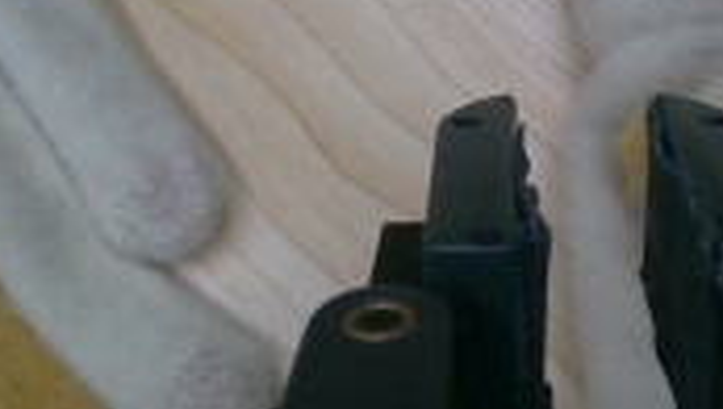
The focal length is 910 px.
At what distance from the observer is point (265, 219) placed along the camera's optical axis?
17.7cm

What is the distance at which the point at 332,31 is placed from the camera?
0.601 feet

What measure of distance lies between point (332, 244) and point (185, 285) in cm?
2.8

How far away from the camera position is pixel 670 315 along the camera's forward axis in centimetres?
8.6

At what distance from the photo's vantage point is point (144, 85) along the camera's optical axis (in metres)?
0.180

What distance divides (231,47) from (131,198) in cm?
3.7

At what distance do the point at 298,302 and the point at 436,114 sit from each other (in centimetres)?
4.4

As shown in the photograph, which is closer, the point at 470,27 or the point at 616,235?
the point at 616,235

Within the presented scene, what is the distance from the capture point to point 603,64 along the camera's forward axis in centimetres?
15.7

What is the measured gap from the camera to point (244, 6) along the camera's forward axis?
18.7 centimetres

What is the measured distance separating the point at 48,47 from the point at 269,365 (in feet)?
0.231

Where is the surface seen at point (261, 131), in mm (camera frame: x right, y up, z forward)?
(-19, 15, 181)

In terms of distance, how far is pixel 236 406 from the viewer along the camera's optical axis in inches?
6.53

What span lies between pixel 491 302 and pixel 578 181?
0.089 metres

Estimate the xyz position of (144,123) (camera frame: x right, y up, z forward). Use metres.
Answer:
(-0.039, 0.016, 0.175)

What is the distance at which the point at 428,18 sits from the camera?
0.590ft

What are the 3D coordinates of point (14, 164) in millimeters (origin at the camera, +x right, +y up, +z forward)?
(-60, 8, 171)

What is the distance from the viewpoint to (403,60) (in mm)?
179

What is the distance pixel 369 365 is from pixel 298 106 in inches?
4.71
